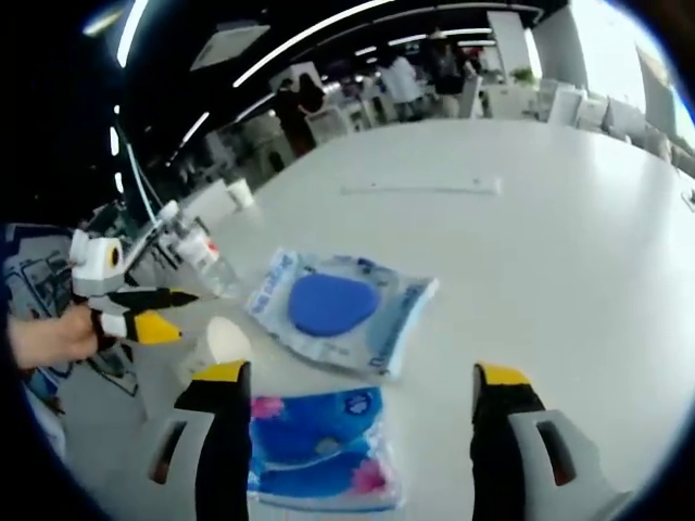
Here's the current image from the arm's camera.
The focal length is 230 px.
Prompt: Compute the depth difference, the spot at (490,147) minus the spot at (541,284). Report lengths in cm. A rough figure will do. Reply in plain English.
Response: From the viewpoint, the spot at (490,147) is farther than the spot at (541,284) by approximately 26 cm.

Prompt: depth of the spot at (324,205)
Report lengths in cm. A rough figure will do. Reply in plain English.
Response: The spot at (324,205) is at a depth of 44 cm.

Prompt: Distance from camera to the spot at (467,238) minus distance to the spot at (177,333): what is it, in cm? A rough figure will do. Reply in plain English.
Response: The spot at (467,238) is farther from the camera than the spot at (177,333) by 10 cm.

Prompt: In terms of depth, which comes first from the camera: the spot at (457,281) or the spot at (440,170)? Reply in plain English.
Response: Of the spot at (457,281) and the spot at (440,170), nearest the camera position is the spot at (457,281).

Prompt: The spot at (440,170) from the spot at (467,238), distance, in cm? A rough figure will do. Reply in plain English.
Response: The 3D distance between the spot at (440,170) and the spot at (467,238) comes to 22 cm.

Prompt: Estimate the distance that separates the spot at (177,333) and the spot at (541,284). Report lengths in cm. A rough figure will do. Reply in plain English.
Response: The segment joining the spot at (177,333) and the spot at (541,284) has a length of 35 cm.

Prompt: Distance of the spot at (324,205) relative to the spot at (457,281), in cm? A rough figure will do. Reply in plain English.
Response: A string stretched from the spot at (457,281) to the spot at (324,205) would measure 31 cm.

